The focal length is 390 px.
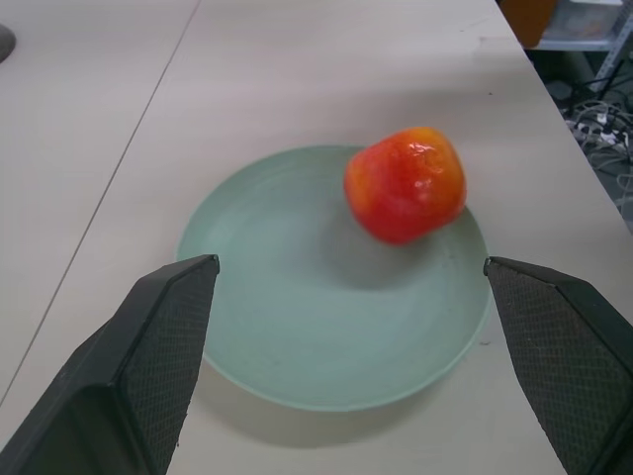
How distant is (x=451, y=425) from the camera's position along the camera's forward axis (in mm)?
204

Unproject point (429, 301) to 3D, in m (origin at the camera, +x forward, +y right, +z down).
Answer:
(0.242, 0.070, 0.039)

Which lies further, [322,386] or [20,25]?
[20,25]

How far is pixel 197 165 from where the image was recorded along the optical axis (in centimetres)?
32.9

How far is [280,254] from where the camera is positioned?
0.868 ft

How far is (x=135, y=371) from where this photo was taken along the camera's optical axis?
0.200 ft

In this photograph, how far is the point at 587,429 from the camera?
6.6 centimetres

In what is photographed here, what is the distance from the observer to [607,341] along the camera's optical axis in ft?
0.208

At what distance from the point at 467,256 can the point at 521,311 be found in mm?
180

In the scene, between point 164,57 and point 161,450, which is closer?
point 161,450

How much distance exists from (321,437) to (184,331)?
15.2cm

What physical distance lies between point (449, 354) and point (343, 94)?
273mm

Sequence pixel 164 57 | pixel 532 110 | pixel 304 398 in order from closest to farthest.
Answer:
pixel 304 398 → pixel 532 110 → pixel 164 57

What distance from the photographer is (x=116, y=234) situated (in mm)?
286

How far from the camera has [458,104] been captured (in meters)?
0.377

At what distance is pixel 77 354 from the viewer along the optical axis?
6.2 cm

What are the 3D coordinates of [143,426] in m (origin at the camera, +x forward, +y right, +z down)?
(0.063, -0.028, 0.031)

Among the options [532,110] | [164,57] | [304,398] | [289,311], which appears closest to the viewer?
[304,398]

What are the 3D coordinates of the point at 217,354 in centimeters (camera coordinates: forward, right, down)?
(21.4, -5.5, 6.4)

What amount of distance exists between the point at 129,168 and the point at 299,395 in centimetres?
24.1

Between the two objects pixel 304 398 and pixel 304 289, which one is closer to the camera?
pixel 304 398

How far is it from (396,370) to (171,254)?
0.169m

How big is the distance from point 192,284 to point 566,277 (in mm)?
79
